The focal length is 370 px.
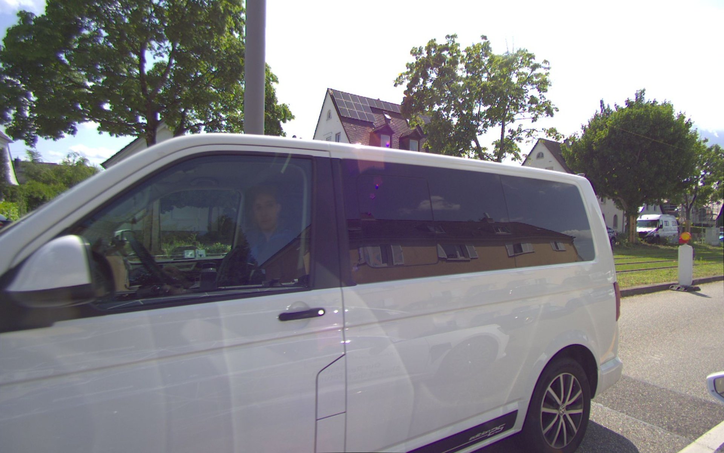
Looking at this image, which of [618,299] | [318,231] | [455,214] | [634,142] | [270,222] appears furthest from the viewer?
[634,142]

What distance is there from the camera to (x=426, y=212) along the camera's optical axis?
1932 mm

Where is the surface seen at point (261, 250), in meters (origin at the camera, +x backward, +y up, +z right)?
(-1.50, -0.08, -0.42)

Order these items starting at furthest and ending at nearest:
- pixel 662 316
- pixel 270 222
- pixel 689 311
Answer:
pixel 689 311 > pixel 662 316 > pixel 270 222

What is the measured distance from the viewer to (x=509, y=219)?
2193 millimetres

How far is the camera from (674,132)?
2727 centimetres

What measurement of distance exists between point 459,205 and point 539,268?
2.43 feet

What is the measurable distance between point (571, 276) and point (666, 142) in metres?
31.9

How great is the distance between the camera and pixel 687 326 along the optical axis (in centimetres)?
597

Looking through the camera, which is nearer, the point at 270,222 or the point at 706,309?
the point at 270,222

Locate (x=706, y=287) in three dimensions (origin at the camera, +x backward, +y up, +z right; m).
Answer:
(-10.00, -1.51, 9.19)

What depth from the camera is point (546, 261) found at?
2.29 m

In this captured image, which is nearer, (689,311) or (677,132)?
(689,311)

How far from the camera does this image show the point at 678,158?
2728cm

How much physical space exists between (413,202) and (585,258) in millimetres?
1440

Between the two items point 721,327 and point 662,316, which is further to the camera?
point 662,316

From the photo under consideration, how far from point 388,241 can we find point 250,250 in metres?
0.93

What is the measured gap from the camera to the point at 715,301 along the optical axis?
8.02 m

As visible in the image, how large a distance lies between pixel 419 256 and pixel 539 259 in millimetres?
910

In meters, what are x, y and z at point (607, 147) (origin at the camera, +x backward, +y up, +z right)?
(-27.77, 5.89, 18.14)

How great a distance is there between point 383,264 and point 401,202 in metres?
0.46

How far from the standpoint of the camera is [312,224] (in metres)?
1.62

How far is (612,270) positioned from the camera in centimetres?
280
